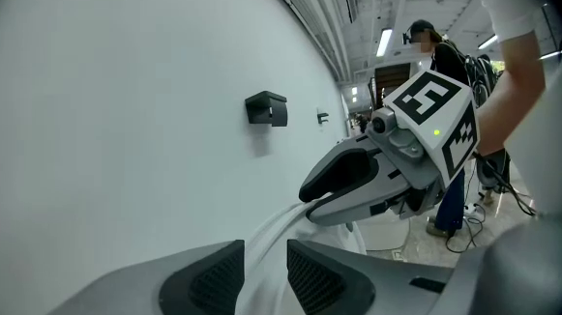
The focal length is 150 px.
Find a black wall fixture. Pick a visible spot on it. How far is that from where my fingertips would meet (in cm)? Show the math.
Where the fingertips would meet: pixel (273, 236), depth ≈ 11.0 cm
Black wall fixture: pixel (267, 108), depth ≈ 52.4 cm
Ahead = object depth - fingertip depth = 52.4 - 11.0 = 41.4 cm
Right of the fingertips ≈ 0.6 cm
Down from the fingertips ≈ -28.3 cm
Distance = √(ahead² + right² + down²) = √(41.4² + 0.6² + (-28.3)²) = 50.2 cm
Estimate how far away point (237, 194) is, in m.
0.495
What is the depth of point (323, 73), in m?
2.152
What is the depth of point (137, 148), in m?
0.263
